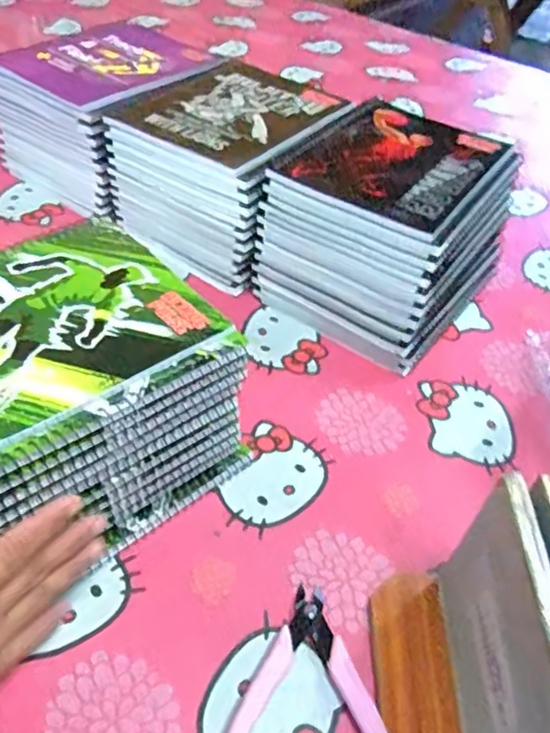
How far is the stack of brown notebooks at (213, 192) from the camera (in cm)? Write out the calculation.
Endpoints: (312, 86), (202, 279)
Physical size ≈ 22.0 cm
Size in the image = √((312 - 202)² + (279 - 86)²) = 222 px
Focal length ≈ 630 px
Distance = focal length × physical size / size in the image = 630 × 22.0 / 222 = 62.4 cm
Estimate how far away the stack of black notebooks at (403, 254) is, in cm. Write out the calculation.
Endpoints: (419, 114), (344, 345)
Physical size ≈ 22.0 cm
Size in the image = √((419 - 344)² + (345 - 114)²) = 243 px
Distance = focal length × physical size / size in the image = 630 × 22.0 / 243 = 57.0 cm
